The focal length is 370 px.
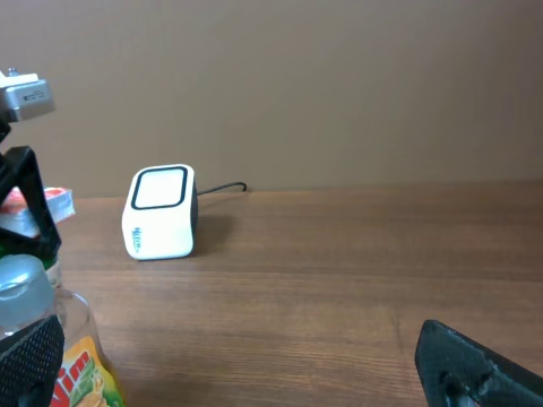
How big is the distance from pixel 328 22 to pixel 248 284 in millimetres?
370

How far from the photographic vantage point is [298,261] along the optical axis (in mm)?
442

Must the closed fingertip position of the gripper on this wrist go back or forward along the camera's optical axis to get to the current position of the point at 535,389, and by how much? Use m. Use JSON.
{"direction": "back", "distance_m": 0.030}

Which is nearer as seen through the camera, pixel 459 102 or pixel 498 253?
pixel 498 253

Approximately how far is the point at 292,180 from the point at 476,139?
11.08 inches

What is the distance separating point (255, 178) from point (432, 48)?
0.321 meters

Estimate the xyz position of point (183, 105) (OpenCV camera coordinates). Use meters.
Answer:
(-0.142, -0.158, 0.582)

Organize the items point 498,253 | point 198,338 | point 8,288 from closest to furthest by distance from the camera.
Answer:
point 8,288, point 198,338, point 498,253

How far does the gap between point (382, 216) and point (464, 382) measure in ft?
1.515

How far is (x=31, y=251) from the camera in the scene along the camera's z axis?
0.226 m

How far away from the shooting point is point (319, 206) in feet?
1.872

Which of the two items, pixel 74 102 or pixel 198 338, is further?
pixel 74 102

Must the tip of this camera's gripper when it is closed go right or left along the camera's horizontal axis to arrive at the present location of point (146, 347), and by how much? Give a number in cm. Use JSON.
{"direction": "left", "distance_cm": 10.8}

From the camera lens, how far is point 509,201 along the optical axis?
1.759 feet

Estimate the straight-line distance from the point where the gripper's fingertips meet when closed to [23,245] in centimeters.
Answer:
19.4

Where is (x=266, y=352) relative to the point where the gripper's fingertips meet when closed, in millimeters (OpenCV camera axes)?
(4, 96, 229)

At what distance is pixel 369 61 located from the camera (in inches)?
20.90

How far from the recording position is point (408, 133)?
0.575 m

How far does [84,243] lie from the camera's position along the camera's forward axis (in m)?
0.518

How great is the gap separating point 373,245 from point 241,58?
0.327 meters

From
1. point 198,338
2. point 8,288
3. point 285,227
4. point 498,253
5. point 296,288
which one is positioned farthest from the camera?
point 285,227

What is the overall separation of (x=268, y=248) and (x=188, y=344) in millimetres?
174

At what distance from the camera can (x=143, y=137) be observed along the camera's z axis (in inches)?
24.15

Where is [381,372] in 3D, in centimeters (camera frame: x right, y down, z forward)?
(8.7, 13.5, 30.0)

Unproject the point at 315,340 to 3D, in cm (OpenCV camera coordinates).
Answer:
(3.8, 12.3, 33.3)

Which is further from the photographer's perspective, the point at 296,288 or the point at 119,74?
the point at 119,74

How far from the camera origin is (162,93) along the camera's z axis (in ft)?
1.887
